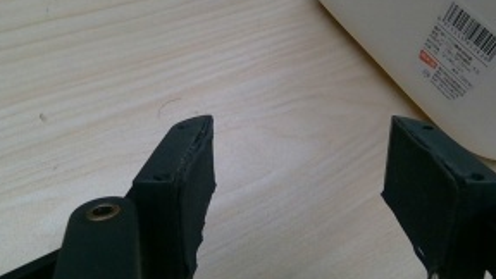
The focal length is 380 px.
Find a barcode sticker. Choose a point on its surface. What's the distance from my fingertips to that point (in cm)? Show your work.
Where the fingertips would meet: pixel (302, 152), depth ≈ 11.4 cm
Barcode sticker: pixel (462, 49), depth ≈ 14.2 cm
Ahead = object depth - fingertip depth = 14.2 - 11.4 = 2.8 cm
Right of the fingertips ≈ 6.4 cm
Down from the fingertips ≈ -3.7 cm
Total distance = √(ahead² + right² + down²) = √(2.8² + 6.4² + (-3.7)²) = 7.9 cm
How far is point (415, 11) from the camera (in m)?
0.154
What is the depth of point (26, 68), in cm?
18.8
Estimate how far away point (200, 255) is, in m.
0.143
